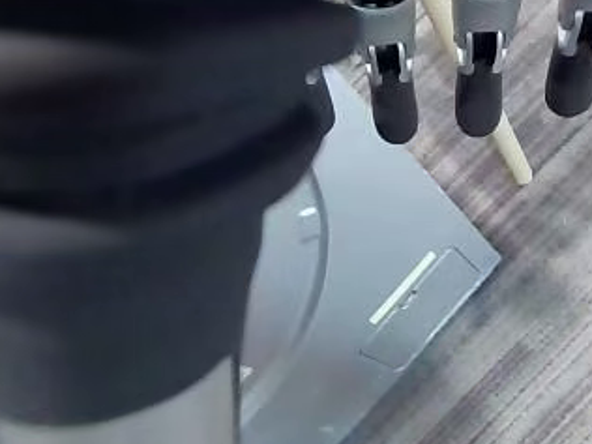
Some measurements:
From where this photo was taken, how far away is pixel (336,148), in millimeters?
440 millimeters from the camera.
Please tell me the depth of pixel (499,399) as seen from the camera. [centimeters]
It's roughly 60.1 centimeters from the lens.
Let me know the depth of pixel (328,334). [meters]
The camera is 0.546 meters from pixel (328,334).
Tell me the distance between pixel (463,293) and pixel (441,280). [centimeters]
Looks like 5.5 centimeters.
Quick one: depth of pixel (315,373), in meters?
About 0.570 meters from the camera.
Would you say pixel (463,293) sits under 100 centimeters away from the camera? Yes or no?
yes
